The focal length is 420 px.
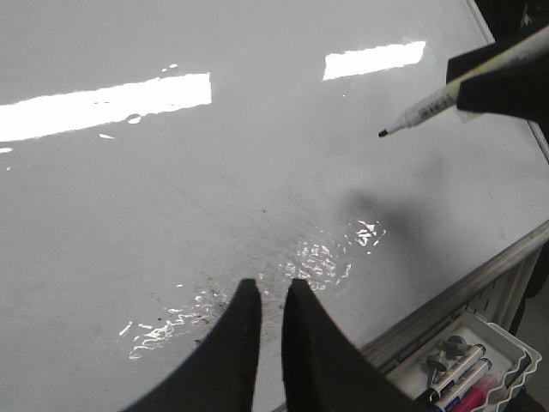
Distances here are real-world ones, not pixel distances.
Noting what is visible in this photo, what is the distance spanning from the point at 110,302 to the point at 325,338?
0.197m

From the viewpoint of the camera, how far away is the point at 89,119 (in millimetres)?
268

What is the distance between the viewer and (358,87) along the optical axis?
0.417 m

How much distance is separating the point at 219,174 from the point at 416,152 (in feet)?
0.749

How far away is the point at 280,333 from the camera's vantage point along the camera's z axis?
29.6 centimetres

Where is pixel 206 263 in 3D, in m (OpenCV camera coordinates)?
(-0.046, 0.050, 0.283)

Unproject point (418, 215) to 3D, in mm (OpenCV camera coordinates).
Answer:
(138, 26, 409)

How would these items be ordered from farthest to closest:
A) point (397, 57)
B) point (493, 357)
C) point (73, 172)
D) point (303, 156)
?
1. point (493, 357)
2. point (397, 57)
3. point (303, 156)
4. point (73, 172)

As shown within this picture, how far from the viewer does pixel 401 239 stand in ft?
1.273

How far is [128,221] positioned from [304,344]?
0.682 feet

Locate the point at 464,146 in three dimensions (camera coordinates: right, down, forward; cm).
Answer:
(21.6, -4.8, 48.5)

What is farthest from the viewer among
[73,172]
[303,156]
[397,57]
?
[397,57]

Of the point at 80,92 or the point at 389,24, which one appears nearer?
the point at 80,92

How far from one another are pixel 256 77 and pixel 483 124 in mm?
318

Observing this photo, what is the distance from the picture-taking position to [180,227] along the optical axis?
11.06 inches

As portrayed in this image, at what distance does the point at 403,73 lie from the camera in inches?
18.21

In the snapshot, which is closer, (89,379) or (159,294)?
(89,379)

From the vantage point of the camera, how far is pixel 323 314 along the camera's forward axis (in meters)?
0.092

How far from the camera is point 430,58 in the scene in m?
0.497

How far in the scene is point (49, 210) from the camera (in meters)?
0.243

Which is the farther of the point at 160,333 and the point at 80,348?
the point at 160,333

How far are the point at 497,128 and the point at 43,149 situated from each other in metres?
0.506

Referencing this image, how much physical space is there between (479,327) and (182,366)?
1.994ft
